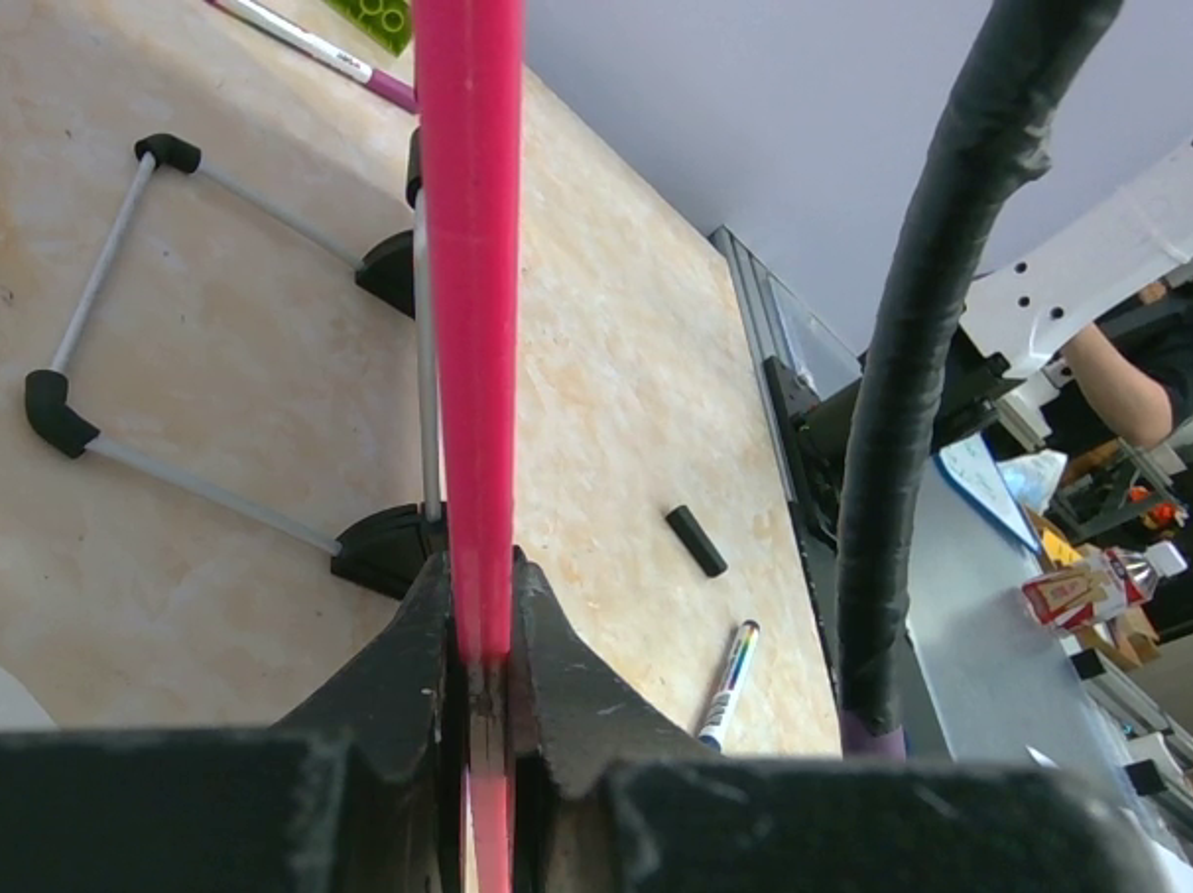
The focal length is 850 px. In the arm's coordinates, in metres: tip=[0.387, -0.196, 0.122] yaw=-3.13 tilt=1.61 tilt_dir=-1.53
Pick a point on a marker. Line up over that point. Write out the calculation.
Marker: at (386, 87)
Where the gripper would land: (220, 785)
Offset right in the picture ≈ 0.006 m
Offset up in the picture ≈ 0.409 m
Picture right, in the arm's axes = (cos(yaw), sin(yaw)) = (cos(-3.13), sin(-3.13)) = (-1.000, -0.012)
Picture up, in the arm's axes = (-sin(yaw), cos(yaw)) = (0.012, -1.000)
Move = offset right · picture right + offset up · picture up = 0.006 · (-1.000, -0.012) + 0.409 · (0.012, -1.000) = (-0.001, -0.409) m
Target = tip + move = (0.387, -0.196) + (-0.001, -0.409) = (0.386, -0.605) m
Length of the move = √((-0.001)² + (-0.409)²) = 0.409 m
Lined up to begin with (within 0.02 m)? 0.409 ≥ 0.02, so no
